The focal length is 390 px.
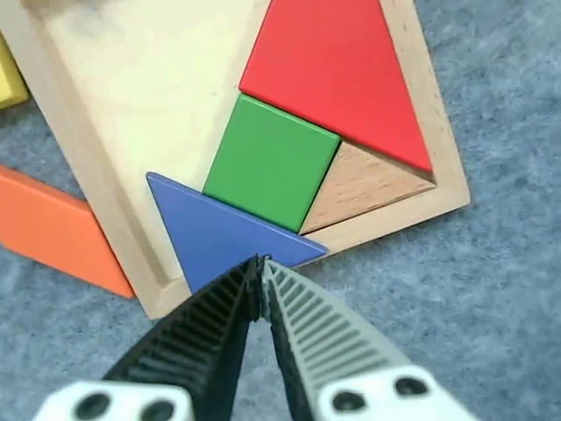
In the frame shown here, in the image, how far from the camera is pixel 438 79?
133mm

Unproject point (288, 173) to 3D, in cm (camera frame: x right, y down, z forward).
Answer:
(0.3, -1.2, 13.1)

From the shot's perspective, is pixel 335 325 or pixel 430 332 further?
pixel 430 332

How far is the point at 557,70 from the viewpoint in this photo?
0.431 feet

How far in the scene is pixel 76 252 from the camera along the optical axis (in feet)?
0.459

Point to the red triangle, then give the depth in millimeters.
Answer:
(337, 69), 124 millimeters

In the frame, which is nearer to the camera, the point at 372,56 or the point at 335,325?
the point at 335,325

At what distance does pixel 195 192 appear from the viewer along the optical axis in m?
0.136

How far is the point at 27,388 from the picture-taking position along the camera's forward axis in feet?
0.531

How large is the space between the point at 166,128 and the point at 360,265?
8.5 cm

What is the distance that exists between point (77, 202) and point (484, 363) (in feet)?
0.537

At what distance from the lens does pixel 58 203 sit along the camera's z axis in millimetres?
136

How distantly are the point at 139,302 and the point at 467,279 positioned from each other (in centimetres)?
12.1

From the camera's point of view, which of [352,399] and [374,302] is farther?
[374,302]

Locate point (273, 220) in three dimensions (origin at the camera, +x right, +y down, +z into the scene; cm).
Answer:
(-0.3, 0.3, 13.5)

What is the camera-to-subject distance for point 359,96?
0.126 metres

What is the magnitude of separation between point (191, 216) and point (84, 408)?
0.073 meters

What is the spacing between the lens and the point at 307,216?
0.443 feet

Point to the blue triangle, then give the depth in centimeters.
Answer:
[219,237], 13.7 centimeters
